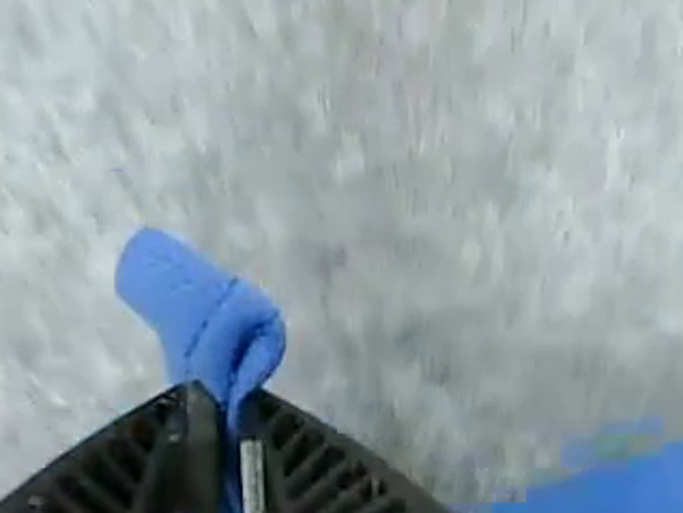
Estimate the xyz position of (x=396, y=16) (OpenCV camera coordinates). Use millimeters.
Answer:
(15, -68, 277)

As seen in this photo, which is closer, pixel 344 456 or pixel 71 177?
pixel 344 456

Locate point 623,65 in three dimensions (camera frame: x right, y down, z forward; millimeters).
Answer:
(84, -57, 300)

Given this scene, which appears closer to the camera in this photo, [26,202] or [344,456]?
[344,456]

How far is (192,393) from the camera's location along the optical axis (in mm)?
132

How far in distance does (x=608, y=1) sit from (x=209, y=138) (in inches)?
5.18

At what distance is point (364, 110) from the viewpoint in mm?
270

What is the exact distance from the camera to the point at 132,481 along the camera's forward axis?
11.2 cm

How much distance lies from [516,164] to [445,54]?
0.122 feet

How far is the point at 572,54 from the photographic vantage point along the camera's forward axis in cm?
29.5

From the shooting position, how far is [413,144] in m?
0.274

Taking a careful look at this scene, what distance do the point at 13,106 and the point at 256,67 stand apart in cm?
6.5

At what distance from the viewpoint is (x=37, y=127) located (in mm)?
241

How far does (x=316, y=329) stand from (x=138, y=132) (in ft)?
0.229

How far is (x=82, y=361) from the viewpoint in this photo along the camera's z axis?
23.8cm

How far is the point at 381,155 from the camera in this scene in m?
0.270

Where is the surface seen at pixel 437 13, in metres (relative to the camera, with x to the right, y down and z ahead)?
(0.027, -0.069, 0.281)

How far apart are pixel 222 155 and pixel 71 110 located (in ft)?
0.133

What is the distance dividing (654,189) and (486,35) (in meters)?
0.068

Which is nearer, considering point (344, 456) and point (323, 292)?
point (344, 456)

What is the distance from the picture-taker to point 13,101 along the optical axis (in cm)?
24.0
